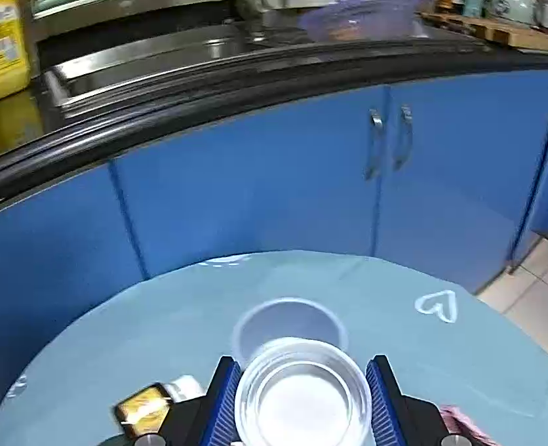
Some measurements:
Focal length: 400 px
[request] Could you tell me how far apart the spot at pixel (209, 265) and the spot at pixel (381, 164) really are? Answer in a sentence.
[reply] That's roughly 30.3 cm.
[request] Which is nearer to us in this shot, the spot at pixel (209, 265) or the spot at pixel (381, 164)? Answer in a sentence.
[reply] The spot at pixel (209, 265) is nearer the lens.
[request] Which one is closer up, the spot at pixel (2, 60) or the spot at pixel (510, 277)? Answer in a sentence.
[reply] The spot at pixel (2, 60) is closer to the camera.
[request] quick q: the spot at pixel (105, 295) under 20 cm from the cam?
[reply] no
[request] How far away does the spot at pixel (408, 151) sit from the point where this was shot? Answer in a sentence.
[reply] It's 61.4 cm away.
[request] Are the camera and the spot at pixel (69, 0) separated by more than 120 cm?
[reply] no
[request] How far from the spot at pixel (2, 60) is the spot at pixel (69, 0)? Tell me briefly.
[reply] Best guess: 14.5 cm.
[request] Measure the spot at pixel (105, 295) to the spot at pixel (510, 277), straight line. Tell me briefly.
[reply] Around 130.9 cm, point to point.
